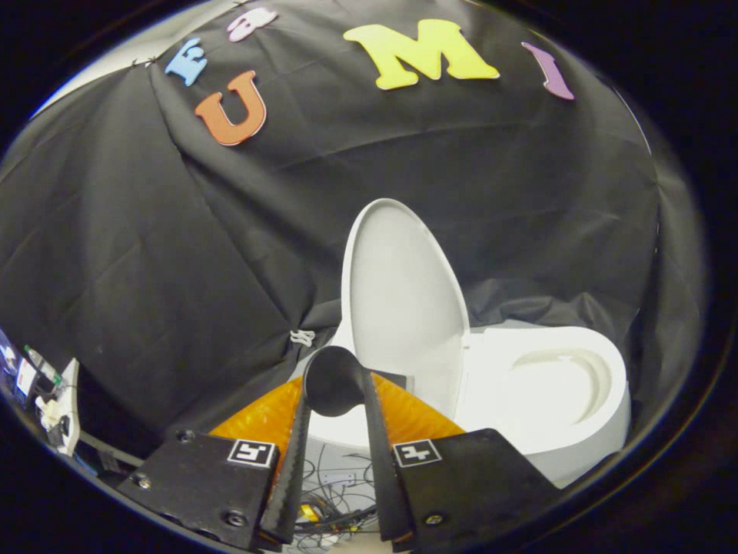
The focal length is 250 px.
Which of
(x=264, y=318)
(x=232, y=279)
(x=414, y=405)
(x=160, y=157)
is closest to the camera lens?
(x=414, y=405)

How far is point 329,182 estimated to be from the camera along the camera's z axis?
839 millimetres

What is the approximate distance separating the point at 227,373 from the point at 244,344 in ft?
0.65

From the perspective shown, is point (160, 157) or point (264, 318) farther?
point (264, 318)

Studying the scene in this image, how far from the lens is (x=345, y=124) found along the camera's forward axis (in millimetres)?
659

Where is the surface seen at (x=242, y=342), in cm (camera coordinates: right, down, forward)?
(-59.9, 35.9, 103.8)

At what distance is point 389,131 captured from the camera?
65.9 centimetres

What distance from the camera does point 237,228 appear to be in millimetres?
963

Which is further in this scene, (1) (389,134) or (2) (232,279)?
(2) (232,279)

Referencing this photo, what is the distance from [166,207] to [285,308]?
0.86m

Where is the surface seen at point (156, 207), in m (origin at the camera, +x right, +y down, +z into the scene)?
(-0.764, -0.303, 0.615)

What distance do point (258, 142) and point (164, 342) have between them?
96.1 cm

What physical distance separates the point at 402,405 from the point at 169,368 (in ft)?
3.50

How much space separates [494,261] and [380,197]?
0.57 m

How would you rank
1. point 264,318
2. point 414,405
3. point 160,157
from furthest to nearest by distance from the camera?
point 264,318
point 160,157
point 414,405

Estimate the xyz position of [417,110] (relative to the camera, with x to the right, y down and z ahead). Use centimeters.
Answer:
(16.8, -58.9, 58.5)

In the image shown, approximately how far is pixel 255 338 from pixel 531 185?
1.43m

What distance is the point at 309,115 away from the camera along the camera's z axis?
2.104 ft

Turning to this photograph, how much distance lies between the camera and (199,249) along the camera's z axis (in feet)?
2.69

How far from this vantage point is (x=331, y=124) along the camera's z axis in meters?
0.66

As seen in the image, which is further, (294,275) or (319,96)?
(294,275)

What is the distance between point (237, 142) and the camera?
70.4 cm

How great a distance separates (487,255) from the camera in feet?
3.14
